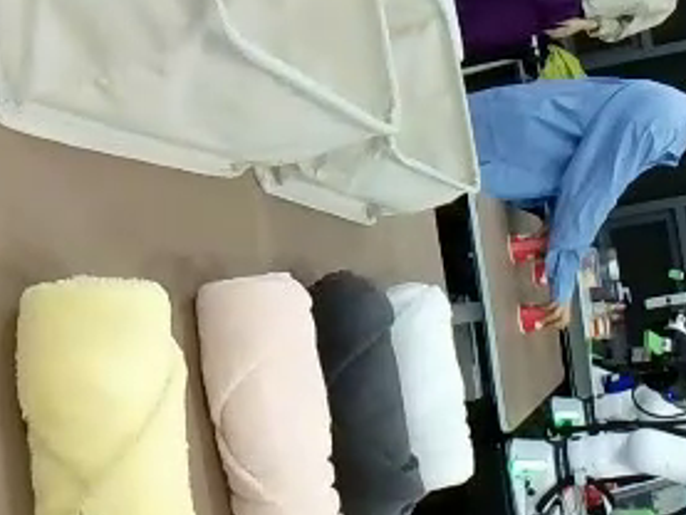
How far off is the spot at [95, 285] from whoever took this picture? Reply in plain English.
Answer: Measured from the camera, the spot at [95, 285] is 40 cm away.
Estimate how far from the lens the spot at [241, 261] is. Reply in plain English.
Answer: The range from the camera to the spot at [241, 261] is 67 cm.
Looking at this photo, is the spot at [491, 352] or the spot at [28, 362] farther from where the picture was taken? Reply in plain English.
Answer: Ranking the spot at [491, 352] and the spot at [28, 362] by depth, the farther comes out as the spot at [491, 352].
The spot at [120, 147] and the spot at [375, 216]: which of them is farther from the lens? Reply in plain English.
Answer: Between the spot at [375, 216] and the spot at [120, 147], the one that lies farther from the camera is the spot at [375, 216].
